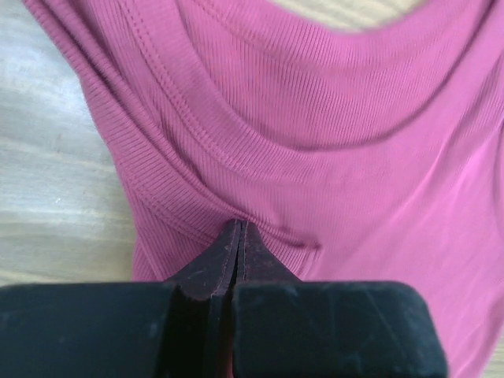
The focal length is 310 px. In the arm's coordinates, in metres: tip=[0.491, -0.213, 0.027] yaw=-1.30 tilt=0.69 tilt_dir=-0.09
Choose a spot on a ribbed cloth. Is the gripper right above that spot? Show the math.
Ribbed cloth: at (352, 143)
Where the gripper would land: (239, 222)
Gap right in the image ≈ 0.059 m
Gap up in the image ≈ 0.038 m
Image right, in the arm's axes = (cos(yaw), sin(yaw)) = (cos(-1.30), sin(-1.30)) = (0.267, -0.964)
Image up, in the arm's axes = (-sin(yaw), cos(yaw)) = (0.964, 0.267)
Move = gap right · image right + gap up · image up = 0.059 · (0.267, -0.964) + 0.038 · (0.964, 0.267) = (0.052, -0.047) m
New position = tip + move = (0.491, -0.213) + (0.052, -0.047) = (0.543, -0.260) m
Distance to move = √(0.052² + (-0.047)²) = 0.070 m
Lined up (within 0.02 m)? 0.070 ≥ 0.02, so no
